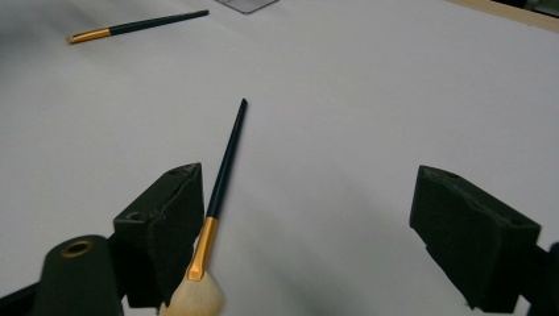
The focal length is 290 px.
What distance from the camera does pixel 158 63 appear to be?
0.906ft

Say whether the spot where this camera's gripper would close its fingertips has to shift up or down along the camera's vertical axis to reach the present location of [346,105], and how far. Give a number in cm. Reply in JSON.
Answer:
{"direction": "up", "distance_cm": 4.8}

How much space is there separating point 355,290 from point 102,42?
13.23 inches

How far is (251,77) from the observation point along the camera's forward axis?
0.847ft

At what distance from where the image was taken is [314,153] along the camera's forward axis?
0.663 ft

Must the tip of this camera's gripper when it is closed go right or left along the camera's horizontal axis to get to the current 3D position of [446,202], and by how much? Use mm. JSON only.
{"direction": "right", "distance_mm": 39}

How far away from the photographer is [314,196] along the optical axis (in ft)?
0.59

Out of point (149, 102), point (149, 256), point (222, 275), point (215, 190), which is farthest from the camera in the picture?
point (149, 102)

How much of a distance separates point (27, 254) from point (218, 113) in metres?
0.15

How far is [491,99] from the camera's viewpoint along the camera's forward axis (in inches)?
9.08

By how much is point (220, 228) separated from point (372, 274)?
0.289 feet

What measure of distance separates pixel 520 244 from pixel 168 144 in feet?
0.67

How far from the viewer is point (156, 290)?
0.218 ft

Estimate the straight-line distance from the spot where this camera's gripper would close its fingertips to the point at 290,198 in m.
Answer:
0.07

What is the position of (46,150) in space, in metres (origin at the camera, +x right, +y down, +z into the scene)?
(-0.173, -0.005, 0.211)

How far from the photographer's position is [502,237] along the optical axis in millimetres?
65

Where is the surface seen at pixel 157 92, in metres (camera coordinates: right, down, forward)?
(-0.106, -0.057, 0.249)

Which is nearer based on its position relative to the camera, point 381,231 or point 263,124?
point 381,231

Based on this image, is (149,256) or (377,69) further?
(377,69)

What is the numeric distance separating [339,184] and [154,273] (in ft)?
0.45

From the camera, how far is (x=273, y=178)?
0.19 m

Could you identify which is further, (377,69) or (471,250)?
(377,69)

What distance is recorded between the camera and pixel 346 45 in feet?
0.94

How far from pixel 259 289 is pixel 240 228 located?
3.6 centimetres

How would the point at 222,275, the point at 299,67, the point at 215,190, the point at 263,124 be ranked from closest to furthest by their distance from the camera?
the point at 222,275 < the point at 215,190 < the point at 263,124 < the point at 299,67

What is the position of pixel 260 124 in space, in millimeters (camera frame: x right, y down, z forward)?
(-15, -26, 221)

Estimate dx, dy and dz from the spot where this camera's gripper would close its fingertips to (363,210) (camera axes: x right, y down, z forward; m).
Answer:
(0.042, 0.025, 0.061)
